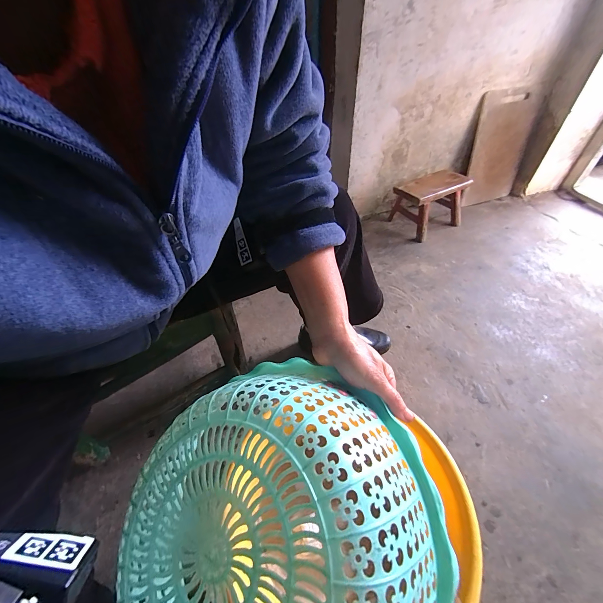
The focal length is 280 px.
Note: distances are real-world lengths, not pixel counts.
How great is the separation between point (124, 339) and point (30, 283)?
8.42 inches

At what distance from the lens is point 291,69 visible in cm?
23.4

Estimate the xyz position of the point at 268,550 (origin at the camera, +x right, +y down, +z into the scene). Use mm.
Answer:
(-23, 174, 197)

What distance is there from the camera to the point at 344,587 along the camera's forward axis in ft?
0.56

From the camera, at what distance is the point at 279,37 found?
21.7 cm

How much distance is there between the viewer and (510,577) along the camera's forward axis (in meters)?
0.46

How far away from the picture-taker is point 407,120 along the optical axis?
975 mm

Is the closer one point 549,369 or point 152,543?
point 152,543

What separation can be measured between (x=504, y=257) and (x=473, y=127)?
0.51 m

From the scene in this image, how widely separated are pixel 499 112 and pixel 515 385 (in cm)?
101.6

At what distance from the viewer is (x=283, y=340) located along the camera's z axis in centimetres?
80.0

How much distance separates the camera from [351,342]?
304 mm

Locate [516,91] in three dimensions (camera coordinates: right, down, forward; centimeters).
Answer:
(79.5, -77.6, 104.2)

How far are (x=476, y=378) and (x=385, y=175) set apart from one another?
2.602 ft

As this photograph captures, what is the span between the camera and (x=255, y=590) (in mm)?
190

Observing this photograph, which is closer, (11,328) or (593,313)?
(11,328)

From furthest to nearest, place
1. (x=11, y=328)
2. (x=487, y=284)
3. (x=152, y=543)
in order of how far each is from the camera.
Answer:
(x=487, y=284)
(x=152, y=543)
(x=11, y=328)

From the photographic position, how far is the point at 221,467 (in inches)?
9.21

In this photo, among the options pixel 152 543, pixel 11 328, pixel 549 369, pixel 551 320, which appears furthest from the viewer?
pixel 551 320

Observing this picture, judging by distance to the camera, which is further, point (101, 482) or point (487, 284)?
point (487, 284)

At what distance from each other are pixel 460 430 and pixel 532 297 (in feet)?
1.82

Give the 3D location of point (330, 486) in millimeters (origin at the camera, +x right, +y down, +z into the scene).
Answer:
(20, 129, 197)

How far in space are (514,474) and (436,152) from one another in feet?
3.54
